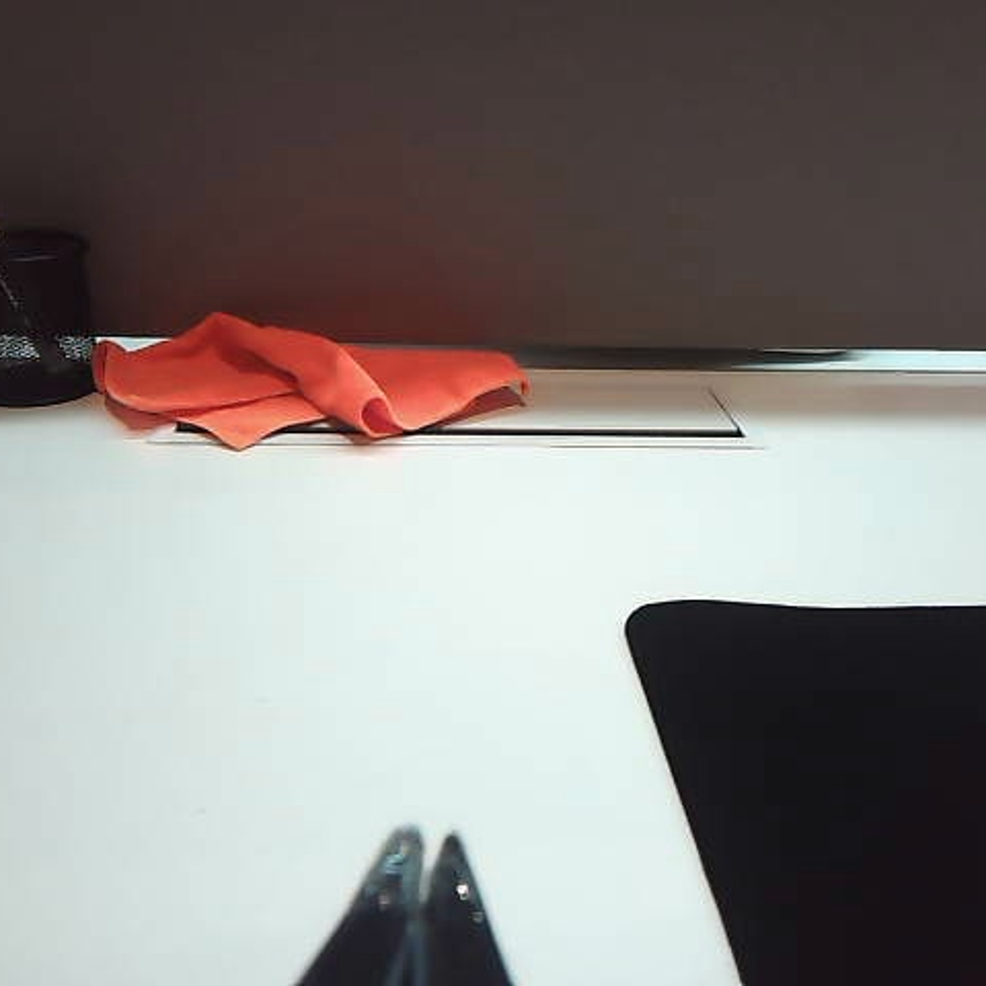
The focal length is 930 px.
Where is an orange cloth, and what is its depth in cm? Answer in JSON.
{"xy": [307, 381], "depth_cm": 62.3}
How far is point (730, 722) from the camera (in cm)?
36.3
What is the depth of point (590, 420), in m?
0.642
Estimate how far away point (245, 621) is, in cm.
41.3
